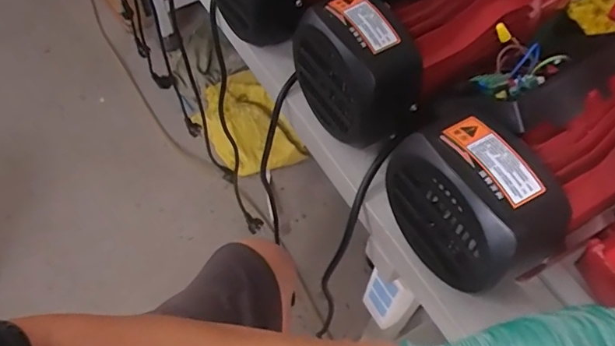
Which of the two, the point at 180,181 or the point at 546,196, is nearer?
the point at 546,196

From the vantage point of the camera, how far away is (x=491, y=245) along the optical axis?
0.301 metres

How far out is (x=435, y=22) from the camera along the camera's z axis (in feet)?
1.276

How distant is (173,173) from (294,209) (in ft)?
1.239

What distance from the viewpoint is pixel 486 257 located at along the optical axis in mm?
307

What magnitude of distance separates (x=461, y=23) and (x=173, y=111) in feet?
3.616

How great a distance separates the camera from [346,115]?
405 millimetres

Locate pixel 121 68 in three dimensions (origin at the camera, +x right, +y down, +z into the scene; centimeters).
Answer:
(-53.4, -29.8, 133.4)

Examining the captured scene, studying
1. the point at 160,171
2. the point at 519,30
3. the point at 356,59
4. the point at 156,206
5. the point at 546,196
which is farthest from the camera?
the point at 160,171

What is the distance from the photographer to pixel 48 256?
49.36 inches

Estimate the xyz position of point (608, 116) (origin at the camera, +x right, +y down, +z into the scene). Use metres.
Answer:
(0.200, -0.038, 0.333)

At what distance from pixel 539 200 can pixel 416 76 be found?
13.4cm

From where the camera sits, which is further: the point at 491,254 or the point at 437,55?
the point at 437,55

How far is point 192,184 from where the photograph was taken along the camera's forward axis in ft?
4.285

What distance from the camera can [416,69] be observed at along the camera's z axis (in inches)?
14.67

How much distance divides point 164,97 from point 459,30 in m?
1.093

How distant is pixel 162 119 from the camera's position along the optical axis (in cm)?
141.4

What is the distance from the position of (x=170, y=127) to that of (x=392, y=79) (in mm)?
1141

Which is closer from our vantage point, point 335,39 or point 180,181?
point 335,39

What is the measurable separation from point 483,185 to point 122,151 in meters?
1.455

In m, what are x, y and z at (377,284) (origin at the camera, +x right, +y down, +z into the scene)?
(0.088, 0.142, 0.612)

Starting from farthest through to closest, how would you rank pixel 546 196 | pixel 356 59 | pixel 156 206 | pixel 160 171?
pixel 160 171
pixel 156 206
pixel 356 59
pixel 546 196

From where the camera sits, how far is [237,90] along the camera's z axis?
133.8 cm
